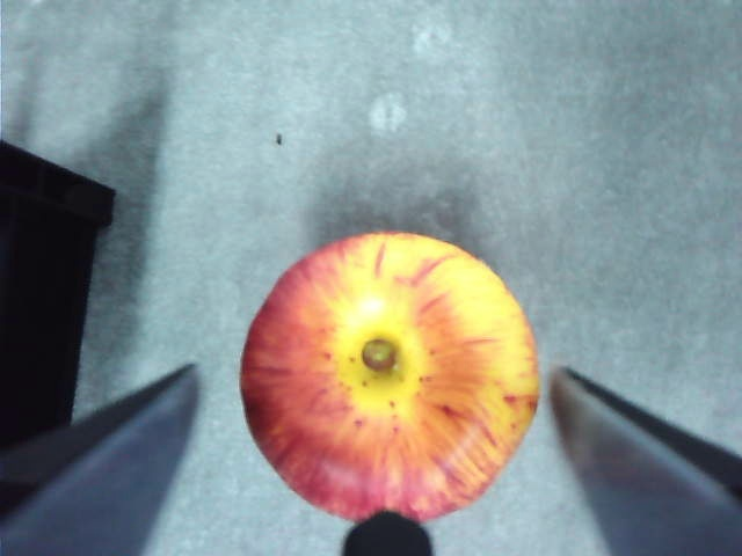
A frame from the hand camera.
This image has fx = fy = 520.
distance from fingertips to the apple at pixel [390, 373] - 2.4 centimeters
